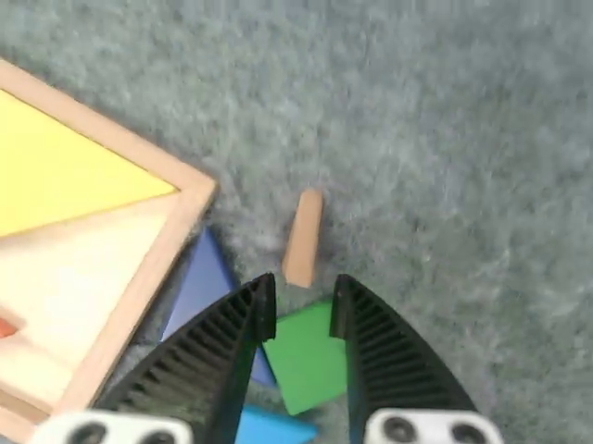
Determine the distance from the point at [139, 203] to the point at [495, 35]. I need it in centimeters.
About 16.3 cm apart.
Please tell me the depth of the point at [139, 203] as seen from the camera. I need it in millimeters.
Estimated at 163 mm.
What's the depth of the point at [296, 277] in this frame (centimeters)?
The camera is 14.4 cm from the point at [296, 277].
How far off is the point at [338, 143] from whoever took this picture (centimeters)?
That's 17.3 cm.
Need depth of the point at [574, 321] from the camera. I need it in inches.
That's 6.9 in.
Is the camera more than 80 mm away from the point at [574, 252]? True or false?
True.
